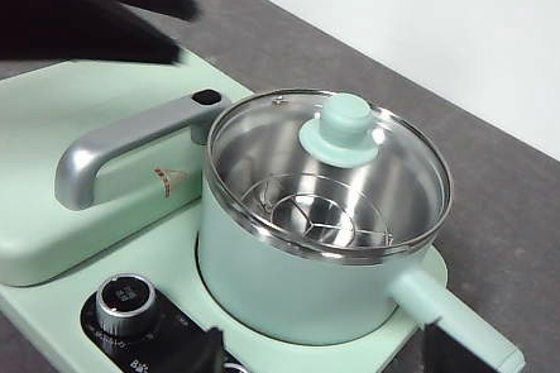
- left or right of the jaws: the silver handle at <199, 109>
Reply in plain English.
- From what I can see, left.
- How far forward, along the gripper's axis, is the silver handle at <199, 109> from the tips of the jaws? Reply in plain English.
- Looks like 29.3cm.
